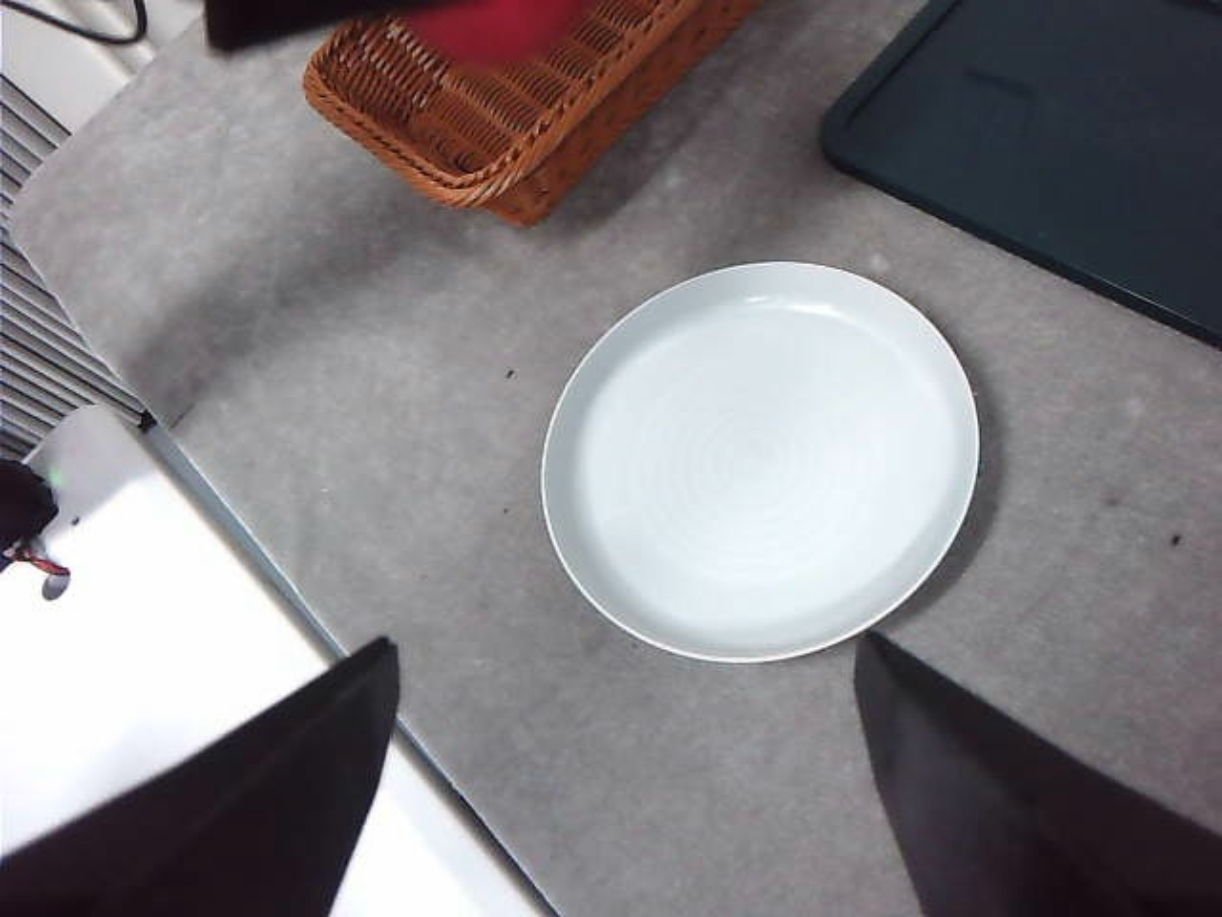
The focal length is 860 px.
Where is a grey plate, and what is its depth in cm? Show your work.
Pixel: (760, 457)
Edge pixels: (541, 462), (978, 462)
Size in the image = 978 - 541 = 437 px
Physical size ≈ 18.6 cm
Distance = focal length · physical size / size in the image = 860 · 18.6 / 437 = 36.6 cm
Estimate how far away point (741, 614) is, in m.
0.350
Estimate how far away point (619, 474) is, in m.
0.395
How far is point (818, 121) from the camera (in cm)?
44.7
